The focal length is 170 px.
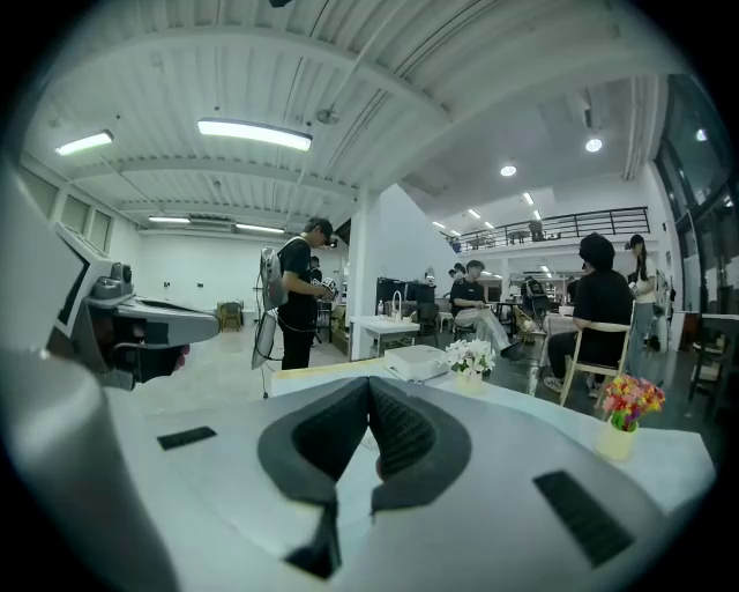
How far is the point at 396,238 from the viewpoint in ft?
11.676

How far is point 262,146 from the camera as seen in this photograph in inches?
63.86

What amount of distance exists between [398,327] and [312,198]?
3.029 meters

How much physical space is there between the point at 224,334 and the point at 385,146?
14.841 ft

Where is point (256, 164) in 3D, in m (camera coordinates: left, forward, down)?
(1.612, 1.918, -1.874)

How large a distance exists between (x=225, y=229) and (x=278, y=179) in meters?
3.031

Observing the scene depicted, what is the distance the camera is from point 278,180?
213.2 centimetres

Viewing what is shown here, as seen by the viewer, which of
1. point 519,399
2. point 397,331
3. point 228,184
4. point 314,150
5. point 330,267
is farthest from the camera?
point 330,267

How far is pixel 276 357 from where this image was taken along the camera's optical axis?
2.438 meters

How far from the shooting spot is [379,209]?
2465 millimetres

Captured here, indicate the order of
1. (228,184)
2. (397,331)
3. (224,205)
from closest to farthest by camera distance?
(397,331)
(228,184)
(224,205)

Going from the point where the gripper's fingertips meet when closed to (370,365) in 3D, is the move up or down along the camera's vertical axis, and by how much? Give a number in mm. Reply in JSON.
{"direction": "down", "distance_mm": 290}

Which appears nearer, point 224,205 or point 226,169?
point 226,169

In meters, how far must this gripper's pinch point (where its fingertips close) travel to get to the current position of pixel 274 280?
1.140

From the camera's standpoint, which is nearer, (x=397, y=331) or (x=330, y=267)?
(x=397, y=331)

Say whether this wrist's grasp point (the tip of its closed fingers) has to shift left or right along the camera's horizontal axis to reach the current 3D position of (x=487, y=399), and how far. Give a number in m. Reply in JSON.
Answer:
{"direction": "right", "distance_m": 0.429}

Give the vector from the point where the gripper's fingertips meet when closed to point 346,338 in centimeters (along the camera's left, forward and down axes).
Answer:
(36.6, 283.5, 69.8)

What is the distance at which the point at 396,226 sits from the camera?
3.577m

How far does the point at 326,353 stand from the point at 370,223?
2.225 m

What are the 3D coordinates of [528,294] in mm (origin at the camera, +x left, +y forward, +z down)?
(-2696, 2344, -6)

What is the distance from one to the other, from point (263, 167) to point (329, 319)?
9.492 ft

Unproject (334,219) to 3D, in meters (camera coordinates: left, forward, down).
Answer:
(0.750, 3.602, -1.648)

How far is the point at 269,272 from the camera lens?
3.453ft

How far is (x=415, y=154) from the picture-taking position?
5.146 ft

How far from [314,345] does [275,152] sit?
3246mm

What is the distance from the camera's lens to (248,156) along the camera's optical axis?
1754mm
